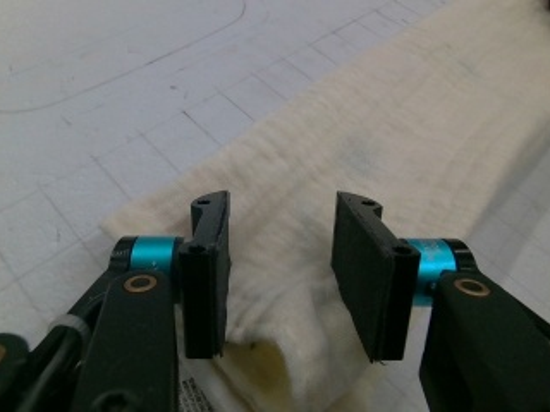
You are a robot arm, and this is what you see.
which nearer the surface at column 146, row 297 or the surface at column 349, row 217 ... The surface at column 146, row 297
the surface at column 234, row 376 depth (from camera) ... 9 centimeters
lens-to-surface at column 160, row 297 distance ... 6 centimeters
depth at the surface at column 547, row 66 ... 22 centimeters
